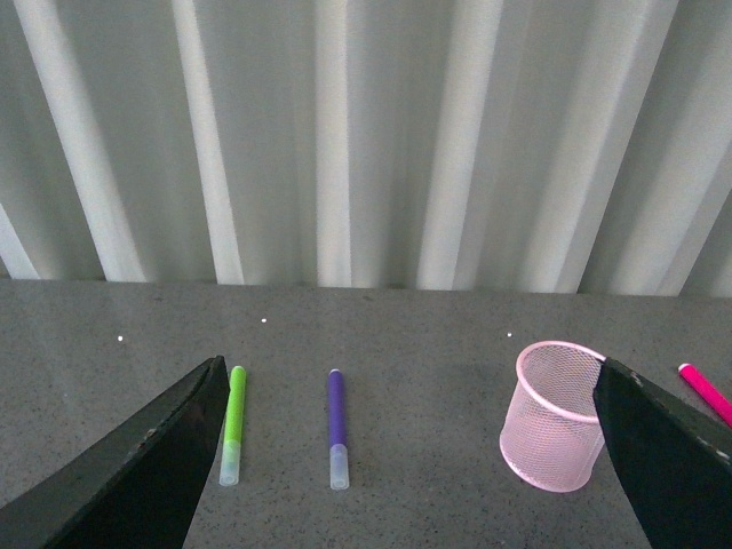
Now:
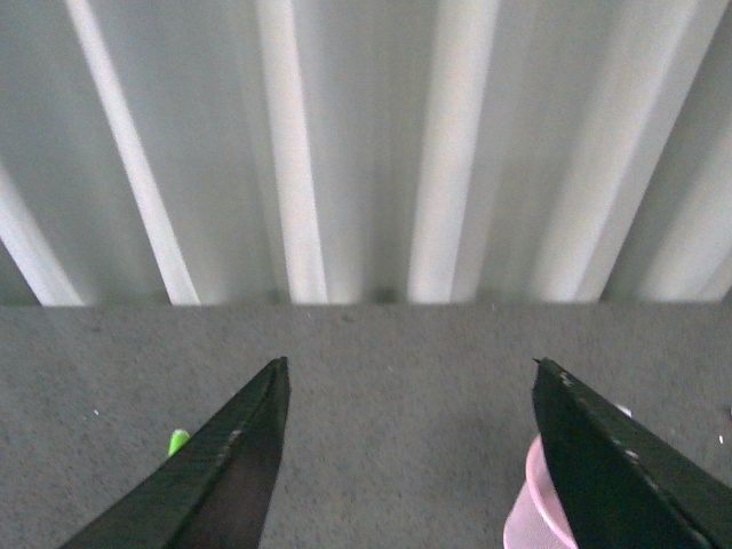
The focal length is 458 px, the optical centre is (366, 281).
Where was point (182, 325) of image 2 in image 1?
[230, 298]
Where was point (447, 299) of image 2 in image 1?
[450, 285]
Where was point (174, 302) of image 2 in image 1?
[221, 282]
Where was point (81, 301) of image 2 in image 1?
[145, 278]
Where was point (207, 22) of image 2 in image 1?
[276, 56]
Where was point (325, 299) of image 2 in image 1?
[349, 282]
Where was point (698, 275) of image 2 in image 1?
[656, 271]
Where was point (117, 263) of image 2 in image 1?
[175, 248]
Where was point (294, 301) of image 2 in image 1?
[322, 284]
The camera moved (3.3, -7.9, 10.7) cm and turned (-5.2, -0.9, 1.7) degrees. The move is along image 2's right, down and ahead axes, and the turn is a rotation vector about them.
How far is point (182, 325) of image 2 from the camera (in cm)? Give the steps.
Same point in image 1: (230, 298)
Lens distortion: small
Without the rotation = (230, 298) rotated by (5.2, 0.9, -1.7) degrees = (238, 260)
Parallax in y = 260 − 325 = -65 px
Pixels from centre = 260 − 281 = -21 px
Depth = (focal length × move down − pixels from centre × move ahead) ÷ parallax = (458 × (-7.9) − (-21) × 10.7) ÷ (-65) = (-3618.2 − (-224.7)) ÷ (-65) = -3393.5 ÷ (-65) = 52.2 cm
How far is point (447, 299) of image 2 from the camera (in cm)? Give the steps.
Same point in image 1: (450, 285)
Lens distortion: small
Without the rotation = (450, 285) rotated by (5.2, 0.9, -1.7) degrees = (457, 241)
Parallax in y = 241 − 299 = -58 px
Pixels from centre = 241 − 281 = -40 px
Depth = (focal length × move down − pixels from centre × move ahead) ÷ parallax = (458 × (-7.9) − (-40) × 10.7) ÷ (-58) = (-3618.2 − (-428)) ÷ (-58) = -3190.2 ÷ (-58) = 55.0 cm
